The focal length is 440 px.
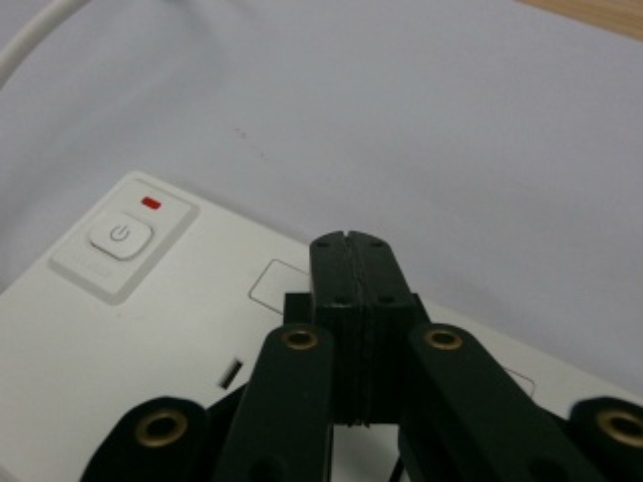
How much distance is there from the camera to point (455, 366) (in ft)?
0.211

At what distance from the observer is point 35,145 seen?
0.612ft

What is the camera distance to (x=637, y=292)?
0.482 feet

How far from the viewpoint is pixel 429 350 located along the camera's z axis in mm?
68

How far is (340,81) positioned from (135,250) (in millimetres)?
134

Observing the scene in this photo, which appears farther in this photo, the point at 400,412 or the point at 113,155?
the point at 113,155

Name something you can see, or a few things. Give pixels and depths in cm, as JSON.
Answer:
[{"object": "power strip", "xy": [187, 332], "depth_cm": 11.2}]

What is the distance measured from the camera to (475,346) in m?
0.069

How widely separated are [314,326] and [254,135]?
0.436 feet

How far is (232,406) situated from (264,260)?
2.45 inches

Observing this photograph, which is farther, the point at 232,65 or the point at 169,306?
the point at 232,65

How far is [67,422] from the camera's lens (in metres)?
0.099

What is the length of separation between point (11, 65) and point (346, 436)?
0.170m

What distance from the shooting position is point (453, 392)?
5.9 cm

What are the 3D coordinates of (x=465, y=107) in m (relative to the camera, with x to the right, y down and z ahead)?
(0.065, -0.061, 0.200)

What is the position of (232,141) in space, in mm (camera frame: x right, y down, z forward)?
(-39, -43, 187)

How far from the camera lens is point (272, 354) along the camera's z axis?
6.7 centimetres

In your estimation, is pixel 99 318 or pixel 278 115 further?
pixel 278 115
